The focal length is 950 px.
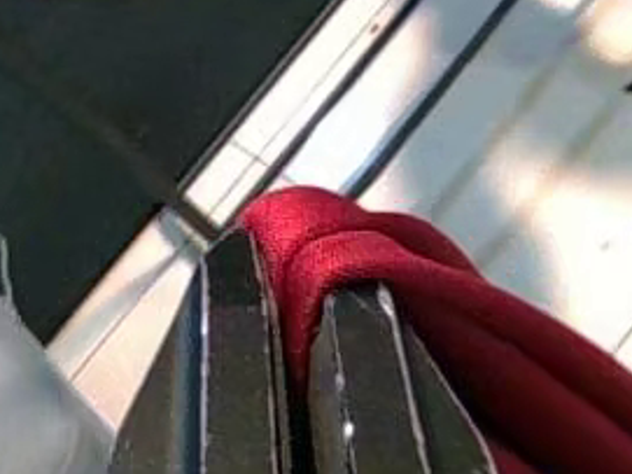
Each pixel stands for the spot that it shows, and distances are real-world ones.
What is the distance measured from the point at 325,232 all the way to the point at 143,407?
0.027m

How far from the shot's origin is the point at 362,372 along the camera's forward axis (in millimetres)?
79

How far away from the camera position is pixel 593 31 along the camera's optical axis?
3.574ft

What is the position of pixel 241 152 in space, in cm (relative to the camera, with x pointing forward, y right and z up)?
(126.2, -10.1, 11.3)

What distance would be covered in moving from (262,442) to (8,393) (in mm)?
785

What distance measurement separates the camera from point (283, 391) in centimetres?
8.0

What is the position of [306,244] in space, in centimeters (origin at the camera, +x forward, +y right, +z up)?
(9.6, -0.1, -0.1)

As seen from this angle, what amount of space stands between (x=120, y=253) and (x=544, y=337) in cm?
120.8

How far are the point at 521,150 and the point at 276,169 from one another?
1.007 feet

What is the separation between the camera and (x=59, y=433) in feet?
2.587

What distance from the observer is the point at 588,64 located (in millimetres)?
1072

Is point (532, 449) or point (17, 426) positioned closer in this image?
point (532, 449)

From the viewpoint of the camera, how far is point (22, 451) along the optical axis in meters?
0.780

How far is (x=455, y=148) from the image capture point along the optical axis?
110.4cm

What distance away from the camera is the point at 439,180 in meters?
1.094

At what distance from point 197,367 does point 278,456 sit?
0.035ft

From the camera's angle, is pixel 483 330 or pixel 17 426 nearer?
pixel 483 330

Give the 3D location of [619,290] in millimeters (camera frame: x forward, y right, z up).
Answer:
(948, 287, -48)

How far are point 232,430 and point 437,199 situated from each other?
1.021 meters

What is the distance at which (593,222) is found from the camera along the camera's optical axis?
989mm

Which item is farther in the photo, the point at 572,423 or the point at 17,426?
the point at 17,426
